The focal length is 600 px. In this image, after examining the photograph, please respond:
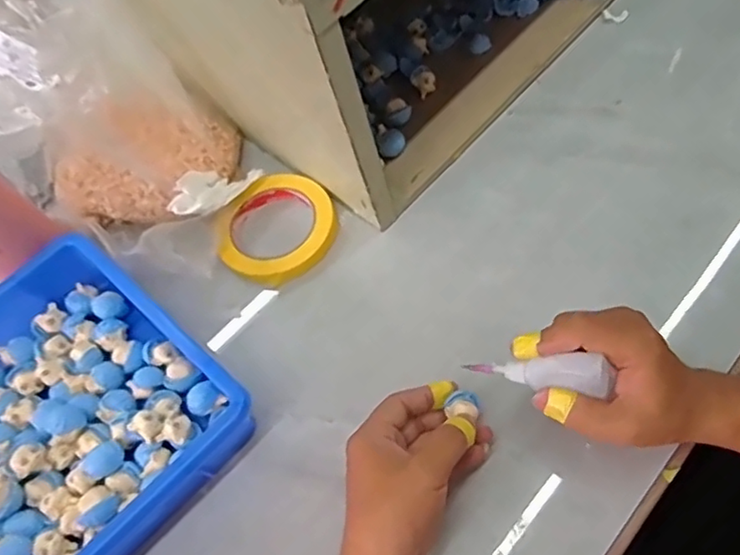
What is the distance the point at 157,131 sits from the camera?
612 mm

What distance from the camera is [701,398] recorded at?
0.364m

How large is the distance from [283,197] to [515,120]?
24.0 cm

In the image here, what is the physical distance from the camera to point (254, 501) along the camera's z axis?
0.472 m

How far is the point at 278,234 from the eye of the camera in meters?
0.581

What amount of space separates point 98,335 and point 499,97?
0.429 metres

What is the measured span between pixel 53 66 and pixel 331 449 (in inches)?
14.47

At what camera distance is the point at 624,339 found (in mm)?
356

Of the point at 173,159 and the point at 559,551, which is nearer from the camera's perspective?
the point at 559,551

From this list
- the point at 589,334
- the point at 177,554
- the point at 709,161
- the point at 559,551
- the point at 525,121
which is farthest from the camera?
the point at 525,121

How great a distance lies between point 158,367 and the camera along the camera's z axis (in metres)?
0.524

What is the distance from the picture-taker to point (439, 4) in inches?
26.54

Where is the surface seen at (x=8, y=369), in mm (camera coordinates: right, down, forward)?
(-291, 78, 550)

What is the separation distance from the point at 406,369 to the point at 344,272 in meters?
0.111

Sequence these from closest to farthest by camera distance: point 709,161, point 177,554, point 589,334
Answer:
point 589,334 → point 177,554 → point 709,161

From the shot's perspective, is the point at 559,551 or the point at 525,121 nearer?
the point at 559,551

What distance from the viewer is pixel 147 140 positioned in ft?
1.997

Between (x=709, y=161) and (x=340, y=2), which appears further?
(x=709, y=161)

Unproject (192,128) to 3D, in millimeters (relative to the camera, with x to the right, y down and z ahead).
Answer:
(-162, -140, 620)

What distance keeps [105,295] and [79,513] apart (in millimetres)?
185

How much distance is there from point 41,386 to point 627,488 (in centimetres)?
47.2

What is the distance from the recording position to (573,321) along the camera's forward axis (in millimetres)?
366

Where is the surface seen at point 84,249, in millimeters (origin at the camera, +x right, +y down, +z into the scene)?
(-232, -22, 552)
